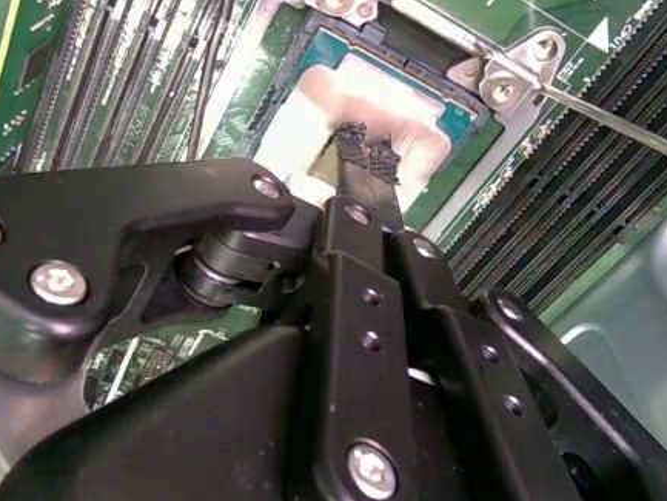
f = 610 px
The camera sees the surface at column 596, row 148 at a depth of 160 mm.
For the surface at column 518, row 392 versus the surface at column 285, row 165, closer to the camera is the surface at column 518, row 392.
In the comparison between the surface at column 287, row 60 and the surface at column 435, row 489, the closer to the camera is the surface at column 435, row 489.
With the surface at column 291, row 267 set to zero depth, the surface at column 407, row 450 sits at -45 mm.
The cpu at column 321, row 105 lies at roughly 148 mm from the camera.
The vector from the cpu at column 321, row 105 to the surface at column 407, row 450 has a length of 98 mm.
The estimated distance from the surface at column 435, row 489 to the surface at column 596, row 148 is 116 mm.
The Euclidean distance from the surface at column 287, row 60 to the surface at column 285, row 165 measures 28 mm.
